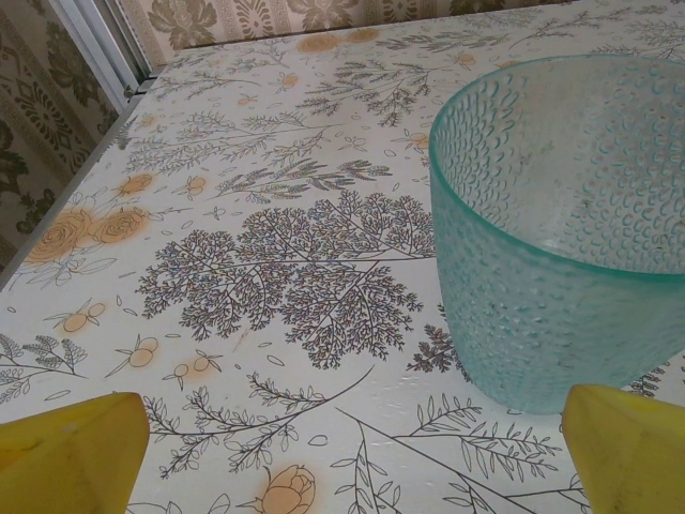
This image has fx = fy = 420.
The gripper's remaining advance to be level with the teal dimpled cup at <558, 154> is 0.062 m.
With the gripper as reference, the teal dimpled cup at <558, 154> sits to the right.
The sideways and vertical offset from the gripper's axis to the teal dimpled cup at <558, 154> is 0.065 m right and 0.044 m up.
